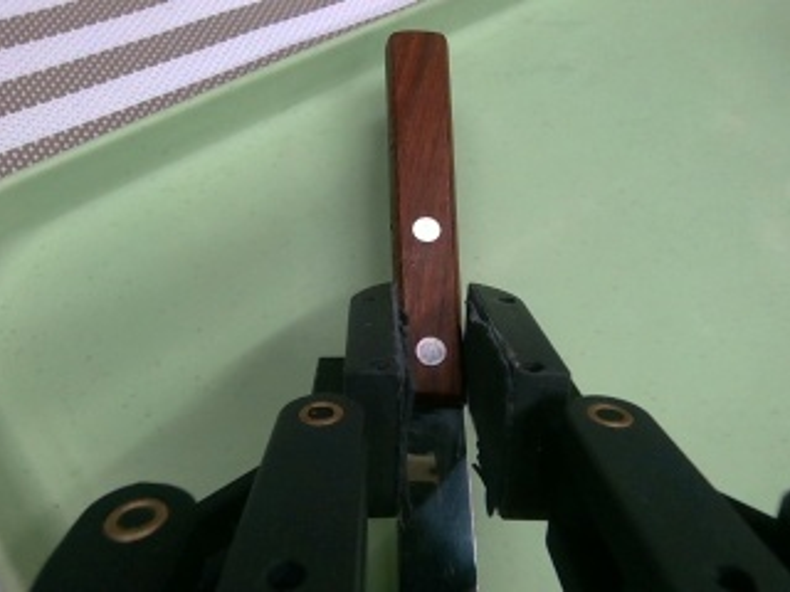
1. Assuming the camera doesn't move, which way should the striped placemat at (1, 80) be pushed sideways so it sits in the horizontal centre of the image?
right
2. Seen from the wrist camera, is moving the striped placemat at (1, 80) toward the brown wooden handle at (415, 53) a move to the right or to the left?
right
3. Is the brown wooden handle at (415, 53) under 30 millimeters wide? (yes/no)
yes
